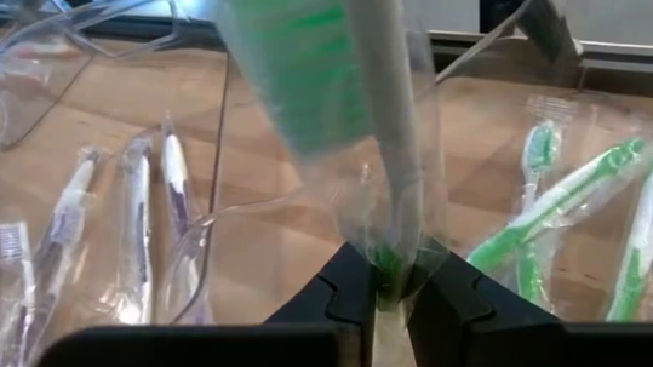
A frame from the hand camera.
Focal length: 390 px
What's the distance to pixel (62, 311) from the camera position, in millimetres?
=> I'd say 272 millimetres.
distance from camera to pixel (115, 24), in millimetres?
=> It's about 436 millimetres away.
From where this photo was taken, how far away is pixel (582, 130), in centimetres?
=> That's 20.1 centimetres.
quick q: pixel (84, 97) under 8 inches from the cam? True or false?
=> false
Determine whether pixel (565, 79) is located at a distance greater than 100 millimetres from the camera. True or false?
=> true
